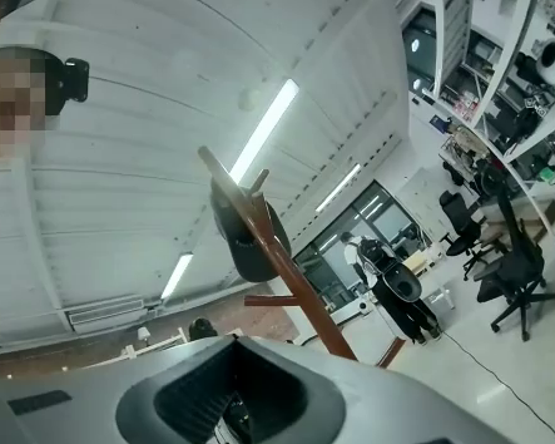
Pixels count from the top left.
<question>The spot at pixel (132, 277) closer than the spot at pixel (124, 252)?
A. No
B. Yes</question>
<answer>A.</answer>
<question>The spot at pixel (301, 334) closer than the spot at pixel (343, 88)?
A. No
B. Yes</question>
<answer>A.</answer>
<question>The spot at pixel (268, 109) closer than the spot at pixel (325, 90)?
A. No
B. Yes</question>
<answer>B.</answer>
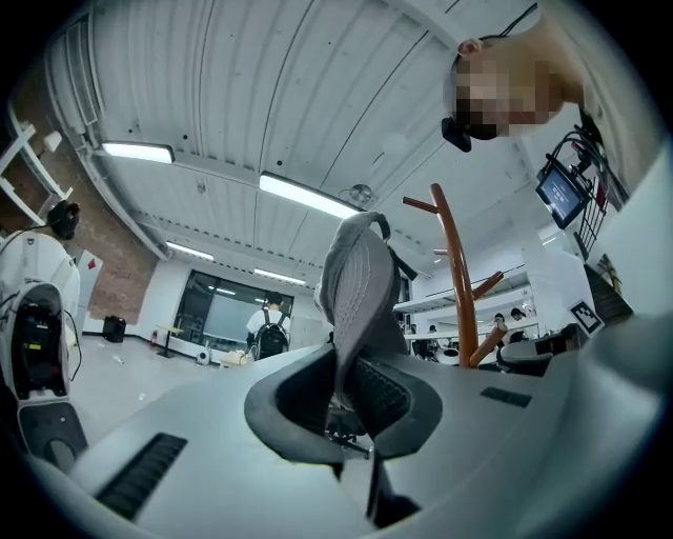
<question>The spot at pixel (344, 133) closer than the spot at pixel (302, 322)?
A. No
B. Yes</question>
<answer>B.</answer>
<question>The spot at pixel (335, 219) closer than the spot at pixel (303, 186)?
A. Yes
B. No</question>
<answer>B.</answer>
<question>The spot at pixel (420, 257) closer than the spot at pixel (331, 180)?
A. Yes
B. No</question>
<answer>B.</answer>
